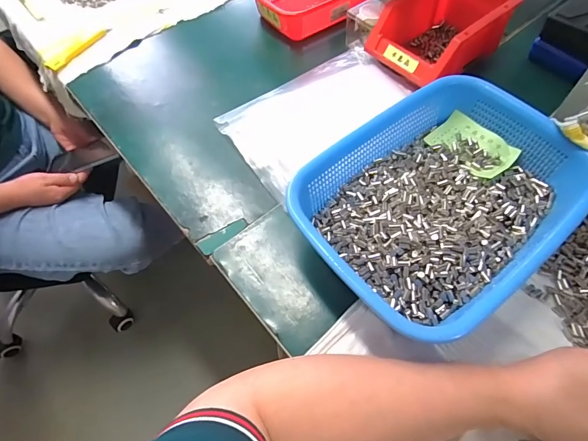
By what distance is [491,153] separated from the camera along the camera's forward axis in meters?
0.40

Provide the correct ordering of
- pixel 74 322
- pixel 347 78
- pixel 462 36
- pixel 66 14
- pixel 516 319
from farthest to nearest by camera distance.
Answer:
pixel 74 322 > pixel 66 14 > pixel 347 78 > pixel 462 36 > pixel 516 319

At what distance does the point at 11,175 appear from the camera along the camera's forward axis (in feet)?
2.37

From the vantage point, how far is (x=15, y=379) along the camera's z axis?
109.9cm

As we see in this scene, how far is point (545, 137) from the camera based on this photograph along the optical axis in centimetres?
36.3

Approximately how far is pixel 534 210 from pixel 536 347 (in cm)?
14.4

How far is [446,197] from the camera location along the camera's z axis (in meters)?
0.37

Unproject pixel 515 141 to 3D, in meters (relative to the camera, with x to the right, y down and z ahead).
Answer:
(0.260, -0.093, 0.395)

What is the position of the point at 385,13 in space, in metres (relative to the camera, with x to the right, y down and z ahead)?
(0.129, -0.292, 0.483)

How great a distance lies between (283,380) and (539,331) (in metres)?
0.25

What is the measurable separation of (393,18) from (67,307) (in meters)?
1.26

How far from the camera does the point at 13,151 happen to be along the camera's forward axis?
0.74 metres

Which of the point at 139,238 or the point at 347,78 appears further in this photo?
the point at 139,238

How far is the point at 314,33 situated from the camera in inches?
22.83

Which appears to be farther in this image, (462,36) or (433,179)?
(462,36)

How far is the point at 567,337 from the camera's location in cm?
31.7

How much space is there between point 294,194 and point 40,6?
26.54 inches

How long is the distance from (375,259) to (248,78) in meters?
0.40

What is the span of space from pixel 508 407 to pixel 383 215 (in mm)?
186

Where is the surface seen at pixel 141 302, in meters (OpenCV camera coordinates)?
(-0.539, 0.290, 1.289)

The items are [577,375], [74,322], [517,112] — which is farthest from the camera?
[74,322]

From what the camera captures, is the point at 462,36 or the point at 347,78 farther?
the point at 347,78

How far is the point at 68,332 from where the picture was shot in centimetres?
119.4
